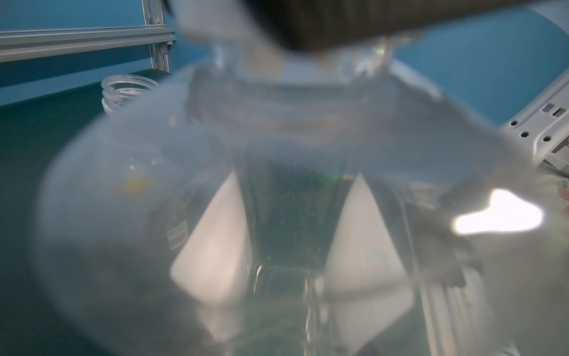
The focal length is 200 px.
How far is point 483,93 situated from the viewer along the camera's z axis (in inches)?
16.40

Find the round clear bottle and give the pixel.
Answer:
(129, 89)

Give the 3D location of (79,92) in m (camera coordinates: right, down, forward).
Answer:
(-0.383, -0.169, 0.376)

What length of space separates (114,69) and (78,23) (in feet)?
0.30

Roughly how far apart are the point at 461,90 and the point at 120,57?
0.78 m

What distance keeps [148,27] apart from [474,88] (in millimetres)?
771

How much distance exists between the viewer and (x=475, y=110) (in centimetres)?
43.1

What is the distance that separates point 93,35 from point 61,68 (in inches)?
3.29

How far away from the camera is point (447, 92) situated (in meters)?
0.44

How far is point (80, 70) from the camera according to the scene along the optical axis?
0.40m

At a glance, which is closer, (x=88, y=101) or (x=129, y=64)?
(x=88, y=101)

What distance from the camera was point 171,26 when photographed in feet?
1.85

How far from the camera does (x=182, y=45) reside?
56.5 cm

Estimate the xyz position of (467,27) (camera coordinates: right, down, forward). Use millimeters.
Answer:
(356, -287, 380)

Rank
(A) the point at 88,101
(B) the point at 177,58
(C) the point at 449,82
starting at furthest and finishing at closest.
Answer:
1. (B) the point at 177,58
2. (C) the point at 449,82
3. (A) the point at 88,101

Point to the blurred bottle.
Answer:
[154, 216]

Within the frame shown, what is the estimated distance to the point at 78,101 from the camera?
35.7 centimetres

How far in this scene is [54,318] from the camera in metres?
0.17
